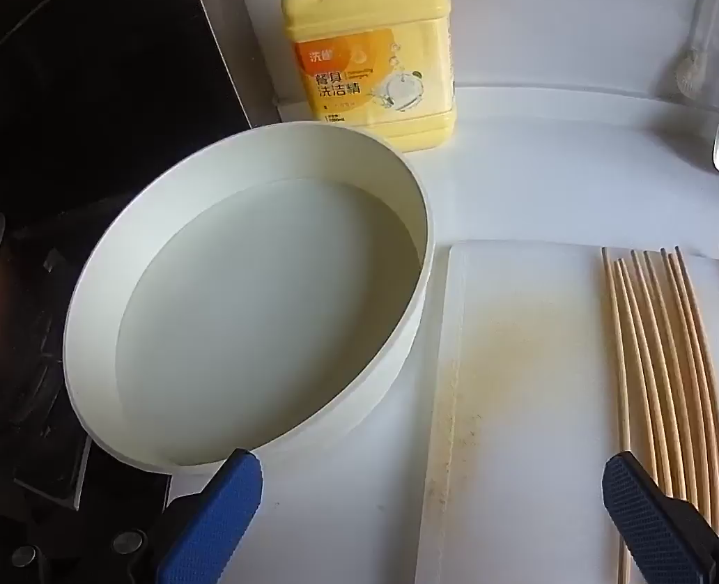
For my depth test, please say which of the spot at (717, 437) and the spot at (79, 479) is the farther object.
the spot at (79, 479)
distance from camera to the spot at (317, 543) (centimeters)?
~22.7cm
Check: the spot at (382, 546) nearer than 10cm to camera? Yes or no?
no
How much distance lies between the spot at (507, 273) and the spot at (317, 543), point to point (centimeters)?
~22.3cm
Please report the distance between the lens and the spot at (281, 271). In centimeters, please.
~32.3cm
